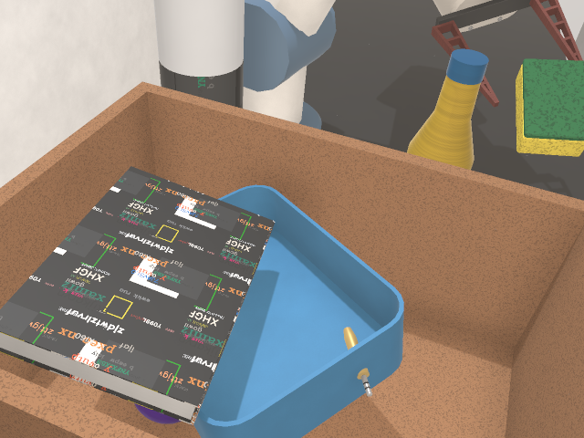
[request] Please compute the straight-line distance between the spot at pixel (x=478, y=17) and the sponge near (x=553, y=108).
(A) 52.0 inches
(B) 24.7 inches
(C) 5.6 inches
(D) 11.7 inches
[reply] C
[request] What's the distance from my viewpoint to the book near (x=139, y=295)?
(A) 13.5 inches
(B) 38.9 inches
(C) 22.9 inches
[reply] A
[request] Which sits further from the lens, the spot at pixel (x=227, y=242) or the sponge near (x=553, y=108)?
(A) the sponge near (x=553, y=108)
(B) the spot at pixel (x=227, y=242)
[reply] A
